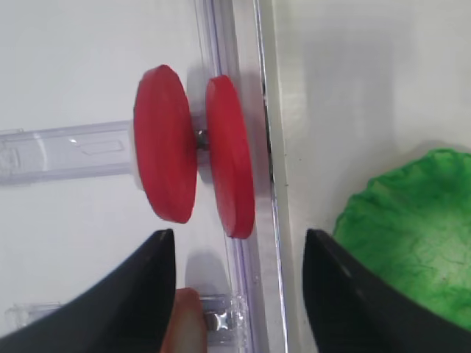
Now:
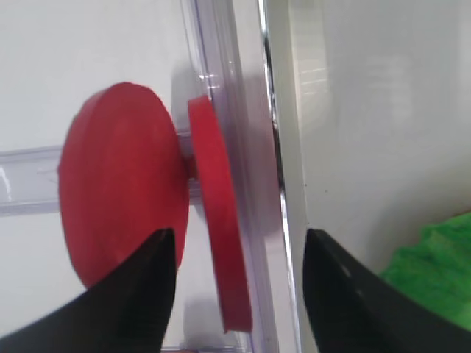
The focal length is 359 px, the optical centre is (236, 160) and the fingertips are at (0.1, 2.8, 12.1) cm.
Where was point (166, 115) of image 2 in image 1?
[185, 99]
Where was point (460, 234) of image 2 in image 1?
[394, 183]
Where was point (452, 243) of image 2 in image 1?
[389, 192]
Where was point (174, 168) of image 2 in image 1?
[188, 141]
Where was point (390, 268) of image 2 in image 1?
[346, 209]
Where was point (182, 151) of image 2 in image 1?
[193, 128]
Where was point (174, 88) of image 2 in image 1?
[189, 82]
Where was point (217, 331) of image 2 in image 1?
[213, 281]
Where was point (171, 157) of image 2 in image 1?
[187, 132]
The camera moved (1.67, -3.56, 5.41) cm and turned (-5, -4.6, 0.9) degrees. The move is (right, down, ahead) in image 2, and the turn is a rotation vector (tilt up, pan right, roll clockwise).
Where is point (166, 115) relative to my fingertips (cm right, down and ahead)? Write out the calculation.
Match in image 1: (185, 99)
Lens distortion: small
Without the rotation = (185, 99) rotated by (5, 4.6, -0.9) degrees = (212, 67)
Parallax in y = 67 - 115 = -48 px
Pixels from centre = 67 - 160 = -93 px
Depth = (focal length × move down - pixels from centre × move ahead) / parallax = (359 × (-3.56) - (-93) × 5.41) / (-48) = (-1278.04 - (-503.13)) / (-48) = -774.91 / (-48) = 16.1 cm
Right of the camera = (x - centre x) × depth / focal length = (166 - 236) × 16.1 / 359 = -3.1 cm
Down from the camera = (y - centre y) × depth / focal length = (115 - 160) × 16.1 / 359 = -2.0 cm
Offset = (right, down, depth) - fingertips = (-3.1, -2.0, 16.1) - (0.1, 2.8, 12.1) = (-3.2, -4.8, 4.0) cm
Between the fingers? no
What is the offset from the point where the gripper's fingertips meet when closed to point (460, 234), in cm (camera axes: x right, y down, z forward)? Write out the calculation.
Match in image 1: (394, 183)
Lens distortion: small
Without the rotation = (394, 183) rotated by (5, 4.6, -0.9) degrees = (430, 149)
Parallax in y = 149 - 234 = -85 px
Pixels from centre = 149 - 160 = -11 px
Depth = (focal length × move down - pixels from centre × move ahead) / parallax = (359 × (-3.56) - (-11) × 5.41) / (-85) = (-1278.04 - (-59.51)) / (-85) = -1218.53 / (-85) = 14.3 cm
Right of the camera = (x - centre x) × depth / focal length = (460 - 236) × 14.3 / 359 = 8.9 cm
Down from the camera = (y - centre y) × depth / focal length = (234 - 160) × 14.3 / 359 = 2.9 cm
Offset = (right, down, depth) - fingertips = (8.9, 2.9, 14.3) - (0.1, 2.8, 12.1) = (8.8, 0.1, 2.2) cm
Between the fingers? no
